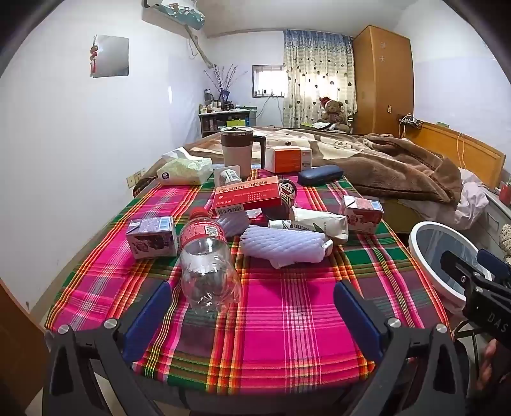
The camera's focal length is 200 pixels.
What is the distance between the camera and the empty plastic bottle? A rough figure will do.
around 0.19 metres
Give me the width of the empty plastic bottle, please. A rough figure will do.
around 0.05 metres
